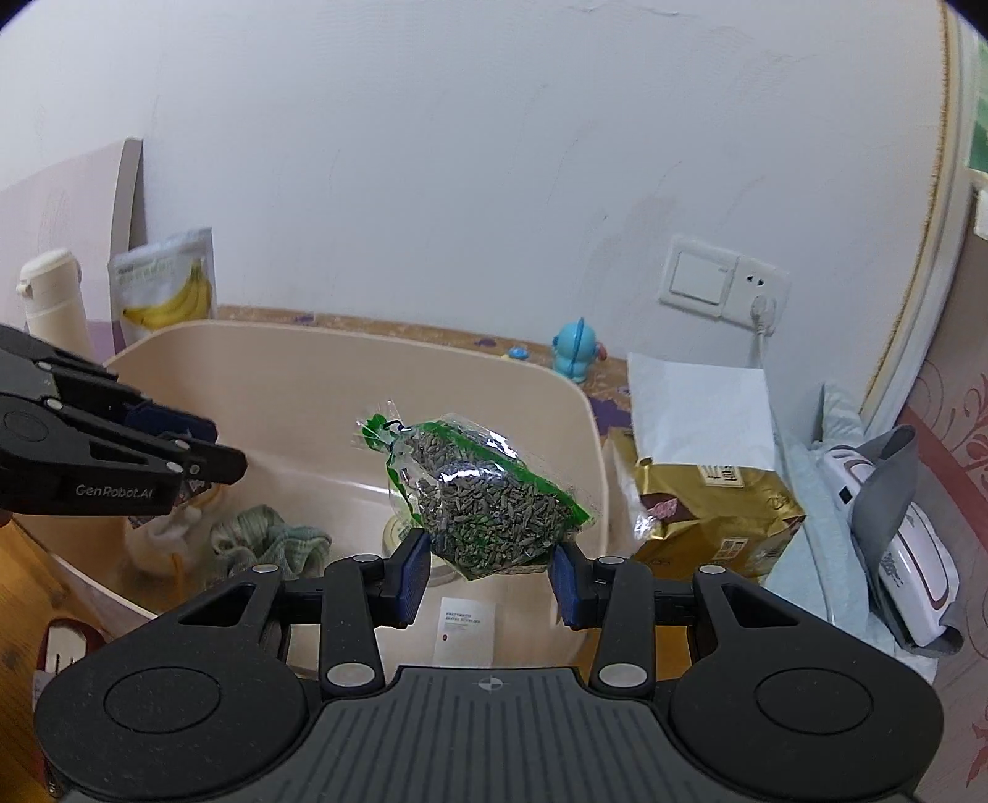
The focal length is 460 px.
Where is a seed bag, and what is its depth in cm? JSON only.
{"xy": [488, 514], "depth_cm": 12.1}
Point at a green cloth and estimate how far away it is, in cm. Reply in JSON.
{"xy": [259, 536], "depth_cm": 25.4}
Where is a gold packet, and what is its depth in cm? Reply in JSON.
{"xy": [677, 519], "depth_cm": 25.8}
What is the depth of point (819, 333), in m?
0.52
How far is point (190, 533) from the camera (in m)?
0.23
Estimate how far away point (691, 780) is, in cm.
3.6
